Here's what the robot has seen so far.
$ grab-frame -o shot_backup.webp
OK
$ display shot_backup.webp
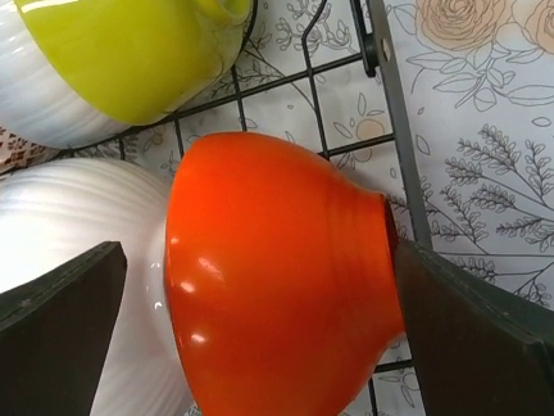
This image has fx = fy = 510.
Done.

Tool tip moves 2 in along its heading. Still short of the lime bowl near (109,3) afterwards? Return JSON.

{"answer": true}

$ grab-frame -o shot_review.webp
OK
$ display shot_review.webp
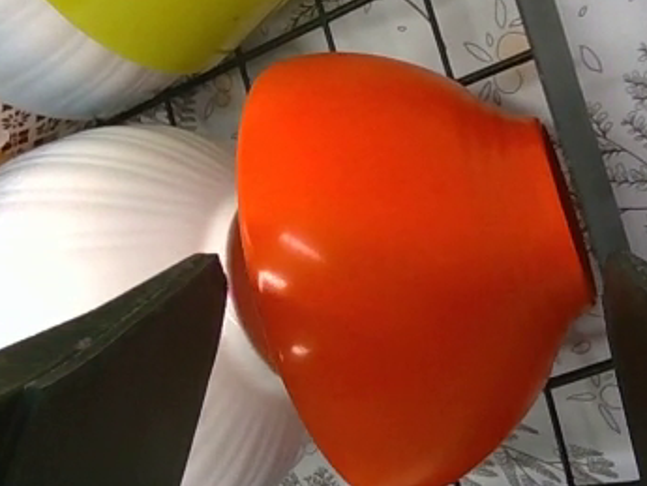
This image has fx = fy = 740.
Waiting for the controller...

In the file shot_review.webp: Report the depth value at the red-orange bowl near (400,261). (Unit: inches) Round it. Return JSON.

{"answer_in": 5}

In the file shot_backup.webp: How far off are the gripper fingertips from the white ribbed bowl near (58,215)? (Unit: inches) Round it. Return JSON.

{"answer_in": 3}

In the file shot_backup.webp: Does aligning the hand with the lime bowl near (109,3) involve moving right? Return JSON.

{"answer": false}

